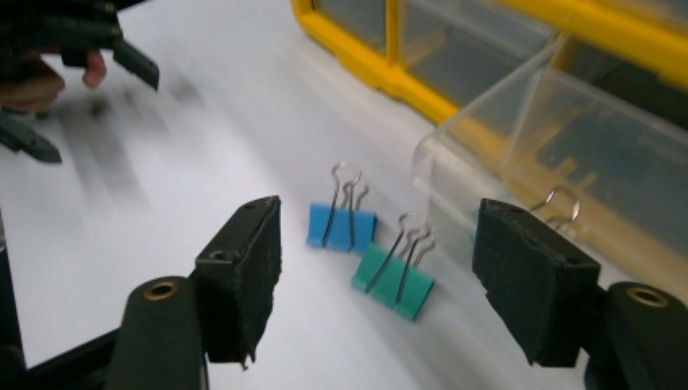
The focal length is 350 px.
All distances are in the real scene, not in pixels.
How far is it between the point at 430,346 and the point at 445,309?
0.022 meters

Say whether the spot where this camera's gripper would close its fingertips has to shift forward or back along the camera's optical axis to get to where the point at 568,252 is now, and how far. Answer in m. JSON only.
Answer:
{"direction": "back", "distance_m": 0.041}

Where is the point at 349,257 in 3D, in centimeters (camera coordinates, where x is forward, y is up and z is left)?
(22.3, -4.0, -0.4)

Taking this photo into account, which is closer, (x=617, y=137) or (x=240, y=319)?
(x=240, y=319)

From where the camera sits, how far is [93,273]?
0.783 ft

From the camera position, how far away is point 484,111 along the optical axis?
0.151m

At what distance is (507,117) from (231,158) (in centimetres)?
20.2

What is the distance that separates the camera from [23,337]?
8.65 inches

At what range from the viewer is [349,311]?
0.205 meters

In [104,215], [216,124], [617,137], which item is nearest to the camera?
[617,137]

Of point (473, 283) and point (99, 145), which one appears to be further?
point (99, 145)

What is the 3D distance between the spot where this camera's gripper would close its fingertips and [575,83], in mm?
110

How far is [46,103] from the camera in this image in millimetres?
304

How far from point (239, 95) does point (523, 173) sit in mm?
246

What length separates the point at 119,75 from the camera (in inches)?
14.36

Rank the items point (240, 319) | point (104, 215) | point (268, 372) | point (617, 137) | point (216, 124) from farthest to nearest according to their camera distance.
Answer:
point (216, 124), point (104, 215), point (268, 372), point (617, 137), point (240, 319)

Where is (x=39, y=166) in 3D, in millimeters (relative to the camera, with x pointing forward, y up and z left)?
(302, 24, 262)

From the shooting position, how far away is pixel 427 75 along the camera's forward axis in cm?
25.9

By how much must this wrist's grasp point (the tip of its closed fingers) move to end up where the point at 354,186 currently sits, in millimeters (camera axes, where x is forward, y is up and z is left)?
(140, 13, 1)

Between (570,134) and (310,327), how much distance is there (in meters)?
0.169

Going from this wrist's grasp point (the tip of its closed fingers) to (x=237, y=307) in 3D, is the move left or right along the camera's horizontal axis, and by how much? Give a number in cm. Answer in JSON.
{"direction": "left", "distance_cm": 3.0}

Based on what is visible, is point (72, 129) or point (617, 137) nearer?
point (617, 137)

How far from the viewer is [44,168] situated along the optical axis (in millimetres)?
301

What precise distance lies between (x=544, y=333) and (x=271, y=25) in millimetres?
395

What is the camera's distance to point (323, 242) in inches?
8.82

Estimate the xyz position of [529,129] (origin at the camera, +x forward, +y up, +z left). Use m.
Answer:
(0.184, 0.034, -0.098)

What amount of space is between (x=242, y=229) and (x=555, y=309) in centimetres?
6.8
